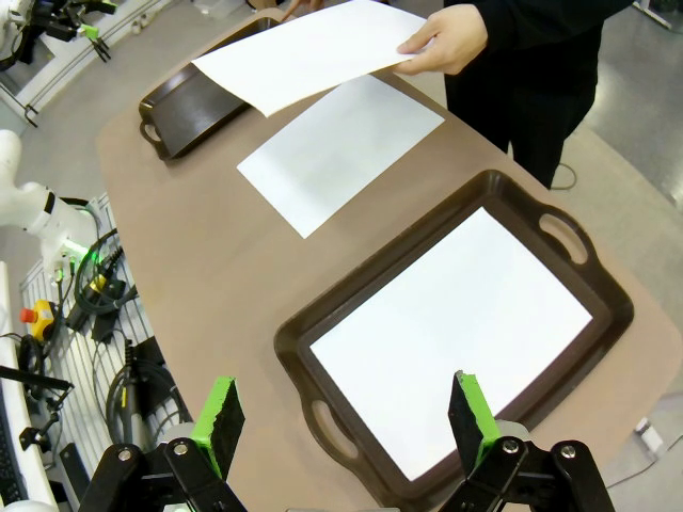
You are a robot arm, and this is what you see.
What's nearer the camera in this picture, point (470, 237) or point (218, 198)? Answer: point (470, 237)
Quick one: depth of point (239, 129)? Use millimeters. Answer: 686 mm
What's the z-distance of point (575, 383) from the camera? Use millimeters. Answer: 372 mm
